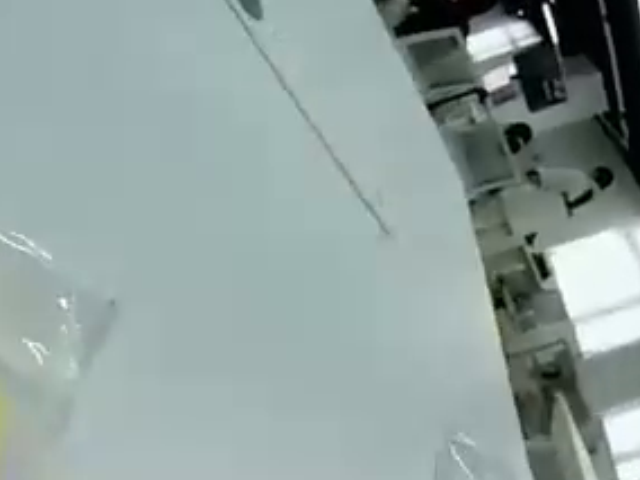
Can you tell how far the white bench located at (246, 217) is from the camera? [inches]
9.5 in
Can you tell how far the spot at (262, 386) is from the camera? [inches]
7.8 in
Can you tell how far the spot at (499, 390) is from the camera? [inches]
24.4 in
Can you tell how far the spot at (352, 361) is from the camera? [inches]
11.1 in
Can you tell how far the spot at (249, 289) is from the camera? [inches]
8.7 in
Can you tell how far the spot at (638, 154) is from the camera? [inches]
202.8 in
